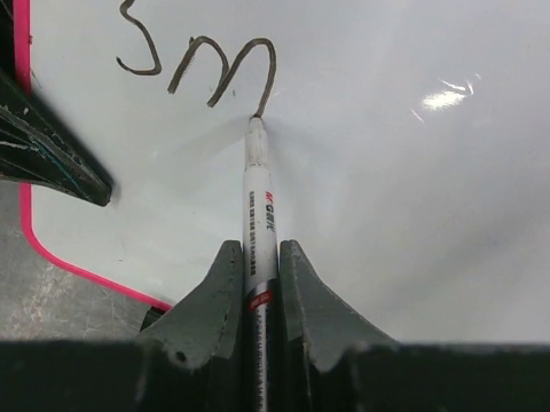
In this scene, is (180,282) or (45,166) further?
(180,282)

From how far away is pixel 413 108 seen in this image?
16.8 cm

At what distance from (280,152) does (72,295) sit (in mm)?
175

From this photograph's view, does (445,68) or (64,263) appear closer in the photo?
(445,68)

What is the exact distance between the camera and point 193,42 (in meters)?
0.170

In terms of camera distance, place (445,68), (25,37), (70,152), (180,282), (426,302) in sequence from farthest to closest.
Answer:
(180,282) → (426,302) → (70,152) → (25,37) → (445,68)

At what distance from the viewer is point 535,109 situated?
15.9cm

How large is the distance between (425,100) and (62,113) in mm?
144

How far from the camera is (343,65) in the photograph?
6.44 inches

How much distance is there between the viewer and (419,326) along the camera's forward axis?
243mm

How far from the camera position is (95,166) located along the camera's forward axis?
0.722 ft

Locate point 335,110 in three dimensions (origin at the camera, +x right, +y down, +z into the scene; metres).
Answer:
(0.021, -0.034, 0.176)

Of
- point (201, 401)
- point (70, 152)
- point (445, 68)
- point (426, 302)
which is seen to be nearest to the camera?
point (201, 401)

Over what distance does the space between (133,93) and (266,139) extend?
0.058m

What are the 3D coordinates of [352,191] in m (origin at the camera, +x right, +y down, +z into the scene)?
(0.031, -0.006, 0.198)

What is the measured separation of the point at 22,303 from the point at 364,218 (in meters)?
0.212

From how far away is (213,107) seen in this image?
0.610 ft

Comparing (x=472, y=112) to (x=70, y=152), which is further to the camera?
(x=70, y=152)

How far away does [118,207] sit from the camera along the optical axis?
0.770 ft

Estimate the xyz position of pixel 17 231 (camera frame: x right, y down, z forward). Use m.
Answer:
(-0.154, 0.015, 0.294)

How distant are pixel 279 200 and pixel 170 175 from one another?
1.92 inches

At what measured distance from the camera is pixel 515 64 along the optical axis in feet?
0.497

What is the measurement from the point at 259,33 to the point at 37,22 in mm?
84
